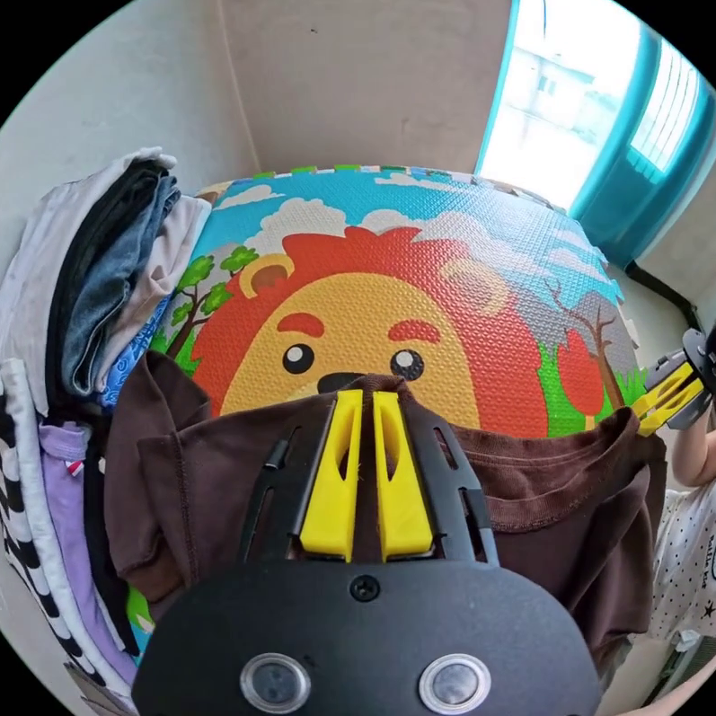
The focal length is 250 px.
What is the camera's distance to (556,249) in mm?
348

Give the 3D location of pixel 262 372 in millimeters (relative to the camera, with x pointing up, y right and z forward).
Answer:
(-15, -111, 283)

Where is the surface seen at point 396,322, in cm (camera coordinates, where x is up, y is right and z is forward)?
(4.3, 4.5, 29.4)

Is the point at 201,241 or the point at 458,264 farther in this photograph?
the point at 201,241

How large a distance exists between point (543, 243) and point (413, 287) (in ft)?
0.929

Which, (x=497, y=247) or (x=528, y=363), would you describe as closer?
(x=528, y=363)

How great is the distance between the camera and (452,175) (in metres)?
0.441

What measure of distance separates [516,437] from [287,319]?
29.6 centimetres

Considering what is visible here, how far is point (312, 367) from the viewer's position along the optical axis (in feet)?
0.916

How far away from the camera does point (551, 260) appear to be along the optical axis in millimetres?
334

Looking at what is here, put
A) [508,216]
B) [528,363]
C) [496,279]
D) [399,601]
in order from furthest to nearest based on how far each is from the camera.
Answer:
[508,216] → [496,279] → [528,363] → [399,601]

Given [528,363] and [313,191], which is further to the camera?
[313,191]

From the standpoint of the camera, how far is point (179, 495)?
0.658 feet

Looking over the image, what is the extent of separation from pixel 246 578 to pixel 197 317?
37.8 centimetres

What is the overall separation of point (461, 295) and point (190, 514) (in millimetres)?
402

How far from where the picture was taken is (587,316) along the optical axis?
11.20 inches

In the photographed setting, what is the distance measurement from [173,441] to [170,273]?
256 millimetres

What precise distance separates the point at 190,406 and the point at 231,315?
0.131 m

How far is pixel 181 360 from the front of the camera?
30.8 centimetres

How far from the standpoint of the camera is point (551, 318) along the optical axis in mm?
286

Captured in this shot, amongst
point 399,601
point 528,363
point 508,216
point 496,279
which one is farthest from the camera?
point 508,216

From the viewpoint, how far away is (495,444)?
22.0 centimetres

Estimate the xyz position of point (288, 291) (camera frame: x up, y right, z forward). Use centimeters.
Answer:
(8.9, -9.2, 32.7)
